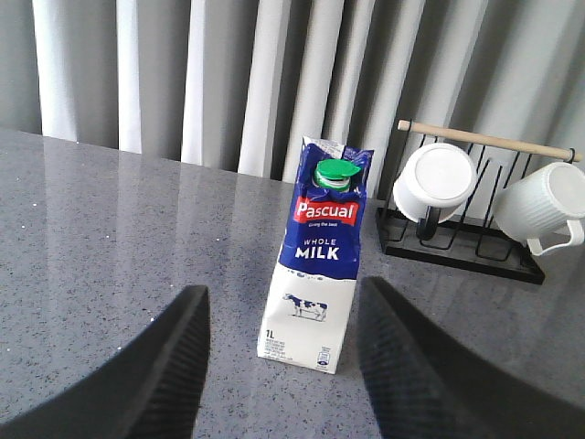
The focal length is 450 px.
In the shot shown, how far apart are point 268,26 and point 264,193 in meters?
0.263

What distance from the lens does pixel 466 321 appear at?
526mm

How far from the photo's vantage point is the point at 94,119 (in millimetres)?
816

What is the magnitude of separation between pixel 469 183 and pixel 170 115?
1.703 feet

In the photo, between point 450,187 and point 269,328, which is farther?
point 450,187

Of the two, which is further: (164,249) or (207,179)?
(207,179)

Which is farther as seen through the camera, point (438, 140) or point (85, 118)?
point (85, 118)

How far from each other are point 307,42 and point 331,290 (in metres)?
0.465

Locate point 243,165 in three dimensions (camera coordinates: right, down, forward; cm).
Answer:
(-8.9, -6.0, 81.2)

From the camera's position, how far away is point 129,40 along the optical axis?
2.386ft

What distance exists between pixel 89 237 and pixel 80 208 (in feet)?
0.245

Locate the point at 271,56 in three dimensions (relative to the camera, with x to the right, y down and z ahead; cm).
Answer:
(-3.3, -22.7, 71.4)

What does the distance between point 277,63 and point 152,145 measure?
275 millimetres

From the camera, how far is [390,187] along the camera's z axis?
2.153ft

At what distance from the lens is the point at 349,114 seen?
0.740 metres

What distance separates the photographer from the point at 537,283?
0.630 meters

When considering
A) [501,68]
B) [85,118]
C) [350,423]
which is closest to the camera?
[350,423]

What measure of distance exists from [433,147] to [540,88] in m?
0.214

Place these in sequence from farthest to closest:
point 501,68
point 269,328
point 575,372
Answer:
point 501,68 > point 575,372 > point 269,328

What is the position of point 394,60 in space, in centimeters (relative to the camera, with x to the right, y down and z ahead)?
(15.6, -21.3, 69.2)

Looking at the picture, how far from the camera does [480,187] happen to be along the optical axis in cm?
71.5

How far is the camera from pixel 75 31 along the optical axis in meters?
0.739

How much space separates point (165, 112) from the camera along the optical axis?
79.8 cm
